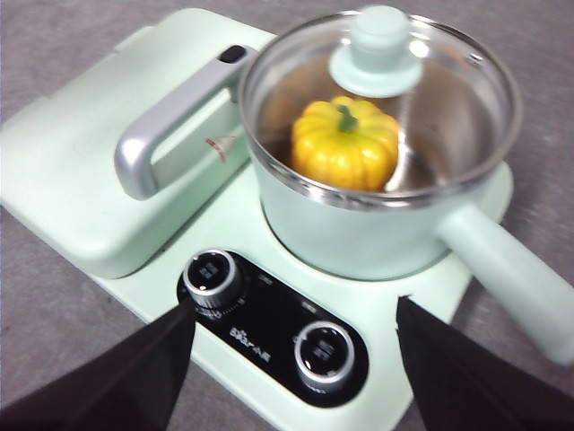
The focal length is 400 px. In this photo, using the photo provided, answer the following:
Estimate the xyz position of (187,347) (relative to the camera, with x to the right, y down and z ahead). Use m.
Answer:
(-0.030, 0.037, 0.114)

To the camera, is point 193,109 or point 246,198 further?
point 246,198

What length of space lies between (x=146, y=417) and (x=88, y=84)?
33.3 centimetres

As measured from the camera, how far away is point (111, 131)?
1.016ft

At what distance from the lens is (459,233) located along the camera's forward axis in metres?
0.215

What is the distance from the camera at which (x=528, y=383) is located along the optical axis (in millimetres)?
75

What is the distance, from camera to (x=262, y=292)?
10.40 inches

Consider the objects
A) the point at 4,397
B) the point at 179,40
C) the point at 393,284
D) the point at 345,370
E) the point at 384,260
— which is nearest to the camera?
the point at 345,370

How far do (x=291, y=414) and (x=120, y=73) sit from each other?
30.6 centimetres

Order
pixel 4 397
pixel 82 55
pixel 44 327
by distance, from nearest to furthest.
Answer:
pixel 4 397 → pixel 44 327 → pixel 82 55

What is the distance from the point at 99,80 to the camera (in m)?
0.350

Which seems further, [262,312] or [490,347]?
[490,347]

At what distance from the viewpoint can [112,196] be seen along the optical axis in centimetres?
27.4

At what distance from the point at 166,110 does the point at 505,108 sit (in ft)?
0.677

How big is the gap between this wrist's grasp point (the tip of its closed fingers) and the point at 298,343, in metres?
0.113

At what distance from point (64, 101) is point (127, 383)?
1.063ft

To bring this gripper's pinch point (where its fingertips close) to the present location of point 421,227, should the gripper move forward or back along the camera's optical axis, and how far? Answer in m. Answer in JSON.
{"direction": "forward", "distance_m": 0.092}

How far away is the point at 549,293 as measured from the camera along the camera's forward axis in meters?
0.186

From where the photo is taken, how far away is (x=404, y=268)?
0.257 meters

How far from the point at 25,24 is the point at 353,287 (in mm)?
615

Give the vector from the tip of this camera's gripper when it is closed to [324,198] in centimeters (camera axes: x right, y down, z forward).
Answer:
(1.4, -3.7, 8.2)

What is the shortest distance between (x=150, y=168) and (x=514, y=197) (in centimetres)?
30.8

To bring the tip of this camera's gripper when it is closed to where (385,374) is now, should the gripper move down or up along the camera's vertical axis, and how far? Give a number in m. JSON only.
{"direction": "down", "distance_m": 0.062}

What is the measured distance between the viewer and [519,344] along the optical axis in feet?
0.961

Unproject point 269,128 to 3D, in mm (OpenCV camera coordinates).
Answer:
(-17, -58, 272)

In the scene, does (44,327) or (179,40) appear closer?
(44,327)

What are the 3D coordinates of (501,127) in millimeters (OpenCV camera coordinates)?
(117, -49, 229)
